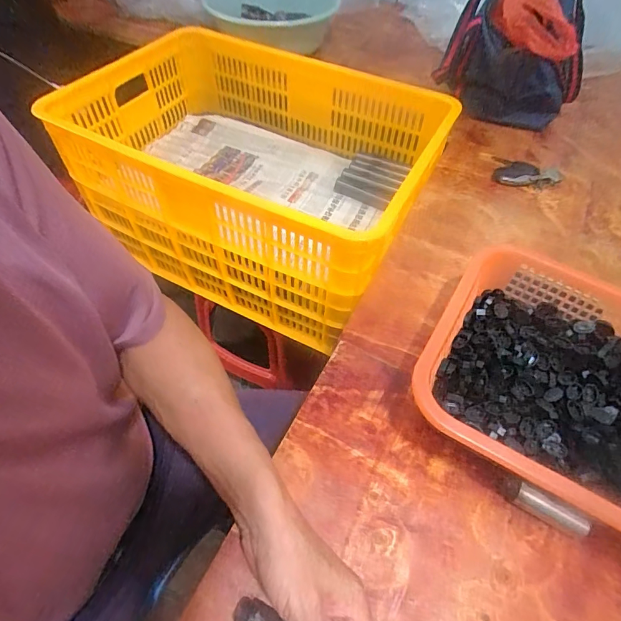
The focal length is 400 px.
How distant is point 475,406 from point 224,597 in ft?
0.96

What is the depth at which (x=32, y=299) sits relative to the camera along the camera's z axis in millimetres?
243

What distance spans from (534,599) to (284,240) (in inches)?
18.38

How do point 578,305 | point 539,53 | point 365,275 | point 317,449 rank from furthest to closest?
point 539,53 → point 365,275 → point 578,305 → point 317,449

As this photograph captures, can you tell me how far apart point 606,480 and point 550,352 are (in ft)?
0.45

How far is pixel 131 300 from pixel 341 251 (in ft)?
0.86

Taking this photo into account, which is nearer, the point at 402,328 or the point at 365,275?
the point at 402,328

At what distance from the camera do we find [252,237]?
582 millimetres

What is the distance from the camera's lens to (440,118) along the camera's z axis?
703 millimetres

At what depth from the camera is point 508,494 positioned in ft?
1.29

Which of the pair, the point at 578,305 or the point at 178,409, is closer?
the point at 178,409

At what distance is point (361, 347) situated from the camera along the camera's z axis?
49.3cm

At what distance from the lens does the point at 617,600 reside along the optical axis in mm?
358

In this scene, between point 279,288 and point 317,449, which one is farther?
point 279,288

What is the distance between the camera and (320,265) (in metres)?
0.56

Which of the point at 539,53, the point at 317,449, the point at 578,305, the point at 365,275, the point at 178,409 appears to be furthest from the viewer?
the point at 539,53

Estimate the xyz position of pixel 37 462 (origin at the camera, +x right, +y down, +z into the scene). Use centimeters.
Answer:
(-17.0, 9.4, 25.4)

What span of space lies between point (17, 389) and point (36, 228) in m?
0.10

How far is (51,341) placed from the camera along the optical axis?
0.26 metres

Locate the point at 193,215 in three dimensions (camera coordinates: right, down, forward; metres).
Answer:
(-0.174, -0.142, 0.604)

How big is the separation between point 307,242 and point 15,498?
393 mm

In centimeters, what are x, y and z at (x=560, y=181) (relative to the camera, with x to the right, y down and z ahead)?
(42.1, -21.6, 67.1)

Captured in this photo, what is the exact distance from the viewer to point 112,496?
1.156 feet
